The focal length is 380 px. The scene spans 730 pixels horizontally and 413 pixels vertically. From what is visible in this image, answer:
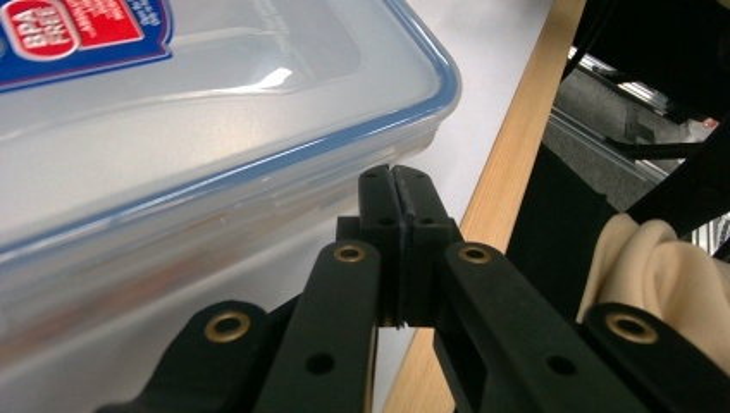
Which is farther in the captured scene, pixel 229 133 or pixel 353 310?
pixel 229 133

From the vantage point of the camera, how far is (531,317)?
0.199 feet

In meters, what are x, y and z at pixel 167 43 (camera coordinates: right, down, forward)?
(-0.092, -0.076, 0.172)

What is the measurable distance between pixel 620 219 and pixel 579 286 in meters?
0.10

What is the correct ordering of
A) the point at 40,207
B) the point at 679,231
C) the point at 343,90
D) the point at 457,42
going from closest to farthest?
the point at 40,207 < the point at 343,90 < the point at 457,42 < the point at 679,231

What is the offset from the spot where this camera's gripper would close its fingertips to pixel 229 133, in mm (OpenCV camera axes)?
(-68, -33, 48)

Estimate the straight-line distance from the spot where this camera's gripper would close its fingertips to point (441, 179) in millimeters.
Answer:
93

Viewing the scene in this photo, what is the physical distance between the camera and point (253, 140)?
15.9cm

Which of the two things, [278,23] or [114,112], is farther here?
[278,23]

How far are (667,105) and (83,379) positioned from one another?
196.3 cm

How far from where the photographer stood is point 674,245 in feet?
1.03

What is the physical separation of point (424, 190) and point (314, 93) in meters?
0.10

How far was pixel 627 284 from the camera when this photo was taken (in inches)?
11.60

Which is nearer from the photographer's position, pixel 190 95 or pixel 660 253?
pixel 190 95

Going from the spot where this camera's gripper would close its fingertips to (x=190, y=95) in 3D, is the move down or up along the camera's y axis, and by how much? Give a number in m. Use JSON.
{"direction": "up", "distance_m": 0.051}

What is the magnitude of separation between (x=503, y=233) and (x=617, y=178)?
1.31 m

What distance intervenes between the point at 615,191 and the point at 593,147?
0.18 metres

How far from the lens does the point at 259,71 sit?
18.0 centimetres

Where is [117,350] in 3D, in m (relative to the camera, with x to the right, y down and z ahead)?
(-0.079, 0.046, 0.118)

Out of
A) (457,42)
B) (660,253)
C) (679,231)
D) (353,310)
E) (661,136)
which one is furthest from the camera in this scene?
(661,136)

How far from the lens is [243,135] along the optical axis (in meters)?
0.16

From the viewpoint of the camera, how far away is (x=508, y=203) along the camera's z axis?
0.689 feet

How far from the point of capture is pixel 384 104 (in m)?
0.19

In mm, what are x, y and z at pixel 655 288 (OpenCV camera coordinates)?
(233, 65, 298)

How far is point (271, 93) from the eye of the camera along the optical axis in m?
0.17

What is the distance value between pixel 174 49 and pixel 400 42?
117 millimetres

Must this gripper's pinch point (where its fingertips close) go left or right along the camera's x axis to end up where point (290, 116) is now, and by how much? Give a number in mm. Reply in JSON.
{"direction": "left", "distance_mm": 44}
